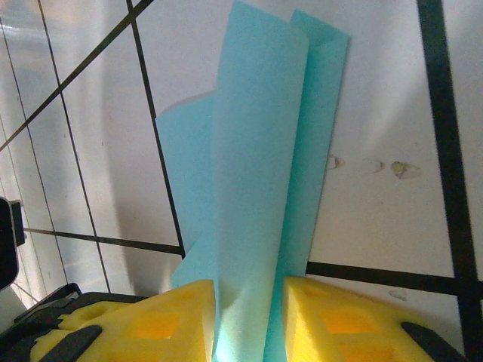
Query: Shift needed to aim at the light-blue paper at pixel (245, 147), excluding any forward motion (centimetres)?
Result: 0.1 centimeters left, then 4.7 centimeters up.
